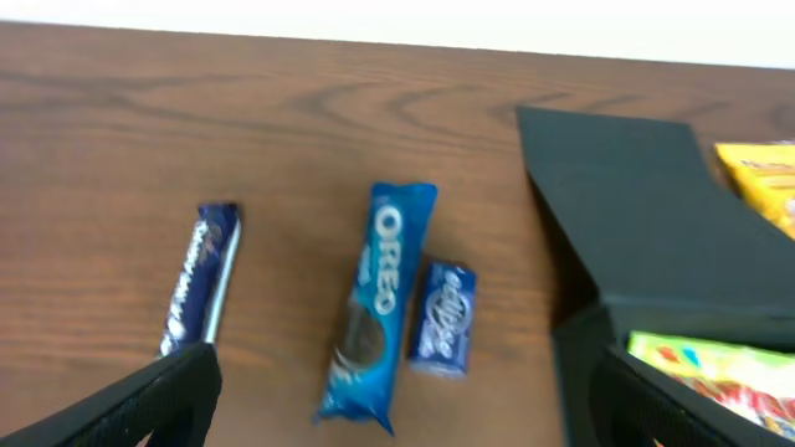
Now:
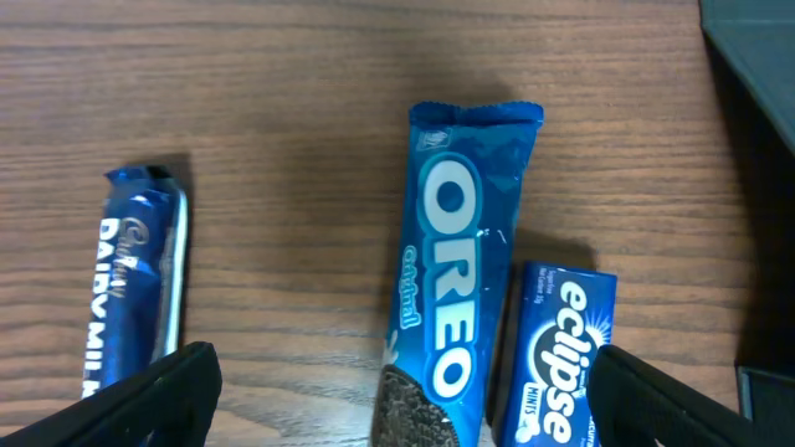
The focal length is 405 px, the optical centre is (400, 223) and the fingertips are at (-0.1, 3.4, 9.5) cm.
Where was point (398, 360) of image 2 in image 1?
[356, 299]
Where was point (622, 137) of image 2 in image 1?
[484, 212]
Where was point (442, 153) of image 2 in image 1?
[387, 204]
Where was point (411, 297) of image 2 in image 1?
[366, 268]
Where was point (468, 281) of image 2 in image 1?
[396, 260]
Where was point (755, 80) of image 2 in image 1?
[547, 193]
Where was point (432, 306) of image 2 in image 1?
[376, 271]
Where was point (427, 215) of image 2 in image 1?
[377, 230]
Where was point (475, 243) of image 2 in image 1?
[400, 243]
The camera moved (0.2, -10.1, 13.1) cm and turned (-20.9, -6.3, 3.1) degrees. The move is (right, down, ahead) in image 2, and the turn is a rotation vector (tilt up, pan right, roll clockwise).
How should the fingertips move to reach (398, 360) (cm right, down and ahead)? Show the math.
Same point in image 1: (356, 299)
Lens distortion: small
Corrected for the turn = (356, 299) rotated by (20.9, 6.3, -3.1) degrees = (401, 151)
Parallax in y = 151 - 360 = -209 px
Pixels from centre = 151 - 223 = -72 px
Depth = (focal length * move down - pixels from centre * move ahead) / parallax = (405 * (-10.1) - (-72) * 13.1) / (-209) = (-4090.5 - (-943.2)) / (-209) = -3147.3 / (-209) = 15.1 cm
Right of the camera = (x - centre x) * depth / focal length = (398 - 400) * 15.1 / 405 = -0.1 cm
Down from the camera = (y - centre y) * depth / focal length = (360 - 223) * 15.1 / 405 = 5.1 cm
Offset = (right, down, depth) - fingertips = (-0.1, 5.1, 15.1) - (-0.1, 3.4, 9.5) = (0.0, 1.7, 5.6) cm
Between the fingers? no
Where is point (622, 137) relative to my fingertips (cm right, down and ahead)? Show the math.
Same point in image 1: (484, 212)
Lens distortion: small
Corrected for the turn = (484, 212) rotated by (20.9, 6.3, -3.1) degrees = (536, 46)
Parallax in y = 46 - 137 = -91 px
Pixels from centre = 46 - 223 = -177 px
Depth = (focal length * move down - pixels from centre * move ahead) / parallax = (405 * (-10.1) - (-177) * 13.1) / (-91) = (-4090.5 - (-2318.7)) / (-91) = -1771.8 / (-91) = 19.5 cm
Right of the camera = (x - centre x) * depth / focal length = (622 - 400) * 19.5 / 405 = 10.7 cm
Down from the camera = (y - centre y) * depth / focal length = (137 - 223) * 19.5 / 405 = -4.1 cm
Offset = (right, down, depth) - fingertips = (10.7, -4.1, 19.5) - (-0.1, 3.4, 9.5) = (10.8, -7.5, 10.0) cm
Between the fingers? no
